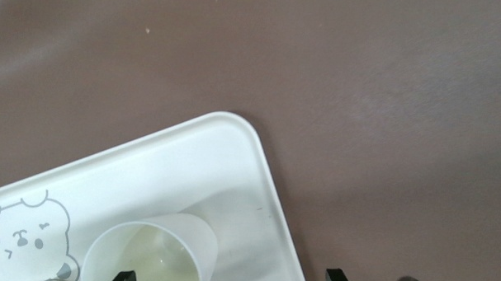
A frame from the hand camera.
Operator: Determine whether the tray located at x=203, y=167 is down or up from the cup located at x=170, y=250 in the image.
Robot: up
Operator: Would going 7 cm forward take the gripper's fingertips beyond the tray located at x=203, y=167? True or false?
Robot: False.
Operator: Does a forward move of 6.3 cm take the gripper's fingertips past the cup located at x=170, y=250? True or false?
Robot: False.
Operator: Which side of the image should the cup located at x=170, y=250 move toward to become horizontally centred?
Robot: right
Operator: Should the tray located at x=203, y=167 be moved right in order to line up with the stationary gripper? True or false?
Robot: True.
